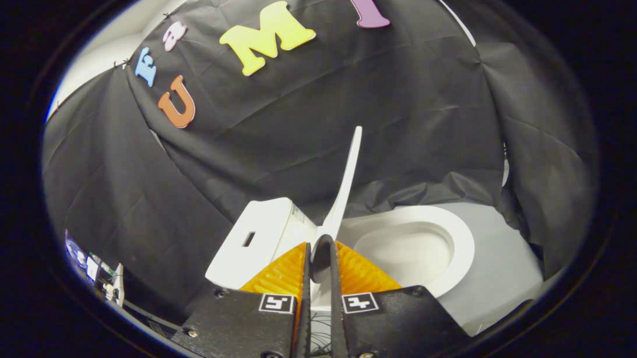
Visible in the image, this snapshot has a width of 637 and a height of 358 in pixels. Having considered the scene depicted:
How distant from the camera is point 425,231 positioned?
0.457 m

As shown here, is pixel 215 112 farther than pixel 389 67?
Yes

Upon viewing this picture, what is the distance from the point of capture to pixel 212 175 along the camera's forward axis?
1185mm

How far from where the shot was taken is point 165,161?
3.129 ft

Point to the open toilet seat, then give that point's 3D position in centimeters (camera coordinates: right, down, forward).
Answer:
(457, 237), at (35.9, 18.2, 36.6)

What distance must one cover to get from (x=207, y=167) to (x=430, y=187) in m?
1.452

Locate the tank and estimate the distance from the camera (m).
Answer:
(258, 240), 0.472 m

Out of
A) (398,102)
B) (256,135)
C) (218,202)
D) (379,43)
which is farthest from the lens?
(218,202)

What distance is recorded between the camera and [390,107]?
29.09 inches

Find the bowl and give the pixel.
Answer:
[404,252]

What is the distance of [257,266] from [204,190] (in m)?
1.069

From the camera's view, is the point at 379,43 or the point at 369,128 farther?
the point at 369,128

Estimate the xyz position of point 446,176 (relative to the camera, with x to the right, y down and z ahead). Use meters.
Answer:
(0.729, -0.005, 0.890)

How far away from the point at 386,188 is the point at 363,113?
1.741 feet

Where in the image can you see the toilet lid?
[347, 181]

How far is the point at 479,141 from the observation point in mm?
640

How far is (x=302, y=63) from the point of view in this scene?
2.115 feet

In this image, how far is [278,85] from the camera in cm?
73.1

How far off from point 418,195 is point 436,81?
71.1 cm

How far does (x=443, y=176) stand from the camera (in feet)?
2.891

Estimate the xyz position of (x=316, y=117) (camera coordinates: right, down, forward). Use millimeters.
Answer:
(-12, -327, 827)
